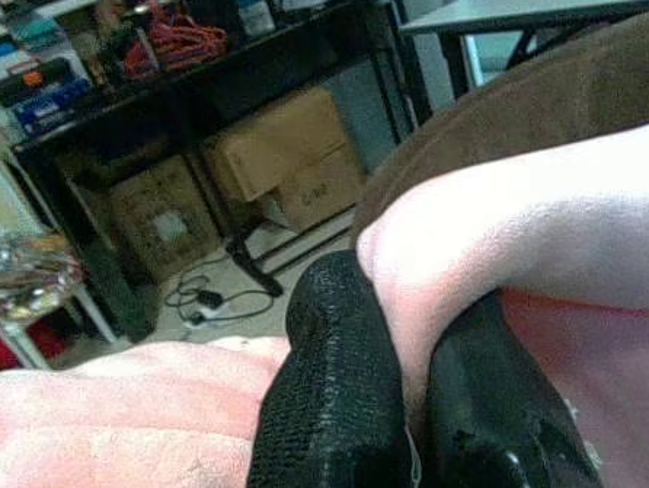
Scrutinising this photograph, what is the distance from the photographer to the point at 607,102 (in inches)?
24.34

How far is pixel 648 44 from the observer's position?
1.969 ft

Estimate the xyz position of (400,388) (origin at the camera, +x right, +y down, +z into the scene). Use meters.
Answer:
(0.008, 0.016, 0.065)

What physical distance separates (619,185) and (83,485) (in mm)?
119

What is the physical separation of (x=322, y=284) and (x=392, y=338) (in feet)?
0.04

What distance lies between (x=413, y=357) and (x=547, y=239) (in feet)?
0.07

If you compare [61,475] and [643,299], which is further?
[61,475]

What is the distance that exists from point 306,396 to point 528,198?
0.116 ft

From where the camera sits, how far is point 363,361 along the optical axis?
64 mm

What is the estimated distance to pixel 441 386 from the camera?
0.06 metres

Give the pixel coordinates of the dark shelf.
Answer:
[176,80]

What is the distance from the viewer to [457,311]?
68mm

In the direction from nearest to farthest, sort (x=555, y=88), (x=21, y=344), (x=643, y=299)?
1. (x=643, y=299)
2. (x=555, y=88)
3. (x=21, y=344)

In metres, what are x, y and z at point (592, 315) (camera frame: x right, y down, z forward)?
(0.042, 0.011, 0.091)

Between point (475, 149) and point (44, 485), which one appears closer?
point (44, 485)

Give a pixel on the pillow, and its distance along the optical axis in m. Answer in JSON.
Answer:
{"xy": [604, 220], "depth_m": 0.070}

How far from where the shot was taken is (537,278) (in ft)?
0.24

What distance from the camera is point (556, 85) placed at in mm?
663

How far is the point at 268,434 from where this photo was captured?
0.06 meters
